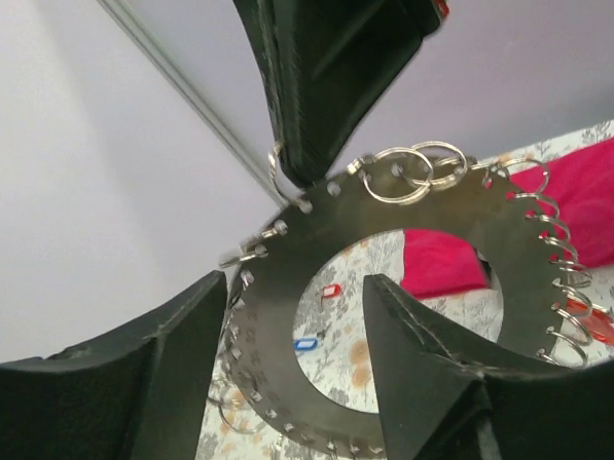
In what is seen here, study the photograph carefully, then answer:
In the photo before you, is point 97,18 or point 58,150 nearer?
point 58,150

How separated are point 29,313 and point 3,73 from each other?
38.5cm

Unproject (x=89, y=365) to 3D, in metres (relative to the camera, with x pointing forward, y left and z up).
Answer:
(0.061, 0.034, -0.021)

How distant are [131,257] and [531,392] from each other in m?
0.765

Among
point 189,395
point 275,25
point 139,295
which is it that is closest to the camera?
point 189,395

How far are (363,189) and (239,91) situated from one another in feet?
2.618

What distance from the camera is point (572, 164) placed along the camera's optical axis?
55.8 cm

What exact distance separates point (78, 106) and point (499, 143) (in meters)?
0.769

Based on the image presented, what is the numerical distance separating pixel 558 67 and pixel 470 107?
0.141 meters

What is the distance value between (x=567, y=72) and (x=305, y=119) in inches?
26.38

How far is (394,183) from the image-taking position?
0.413 ft

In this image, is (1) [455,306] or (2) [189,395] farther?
(1) [455,306]

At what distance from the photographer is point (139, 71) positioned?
81.0 centimetres

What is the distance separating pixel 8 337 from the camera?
22.29 inches

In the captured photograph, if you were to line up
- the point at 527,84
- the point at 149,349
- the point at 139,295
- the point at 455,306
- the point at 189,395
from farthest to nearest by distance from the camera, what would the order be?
the point at 139,295, the point at 527,84, the point at 455,306, the point at 189,395, the point at 149,349

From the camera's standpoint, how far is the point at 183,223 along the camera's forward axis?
821 millimetres

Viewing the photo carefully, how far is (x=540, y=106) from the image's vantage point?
0.669m

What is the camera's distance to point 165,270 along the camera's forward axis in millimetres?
770

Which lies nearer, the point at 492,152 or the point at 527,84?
the point at 527,84

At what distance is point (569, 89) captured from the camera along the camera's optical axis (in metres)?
0.637

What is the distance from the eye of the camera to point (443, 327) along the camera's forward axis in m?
0.092

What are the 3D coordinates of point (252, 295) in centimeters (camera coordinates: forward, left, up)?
(13.9, 1.9, -2.3)

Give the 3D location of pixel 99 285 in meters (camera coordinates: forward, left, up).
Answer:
(0.673, 0.355, -0.096)
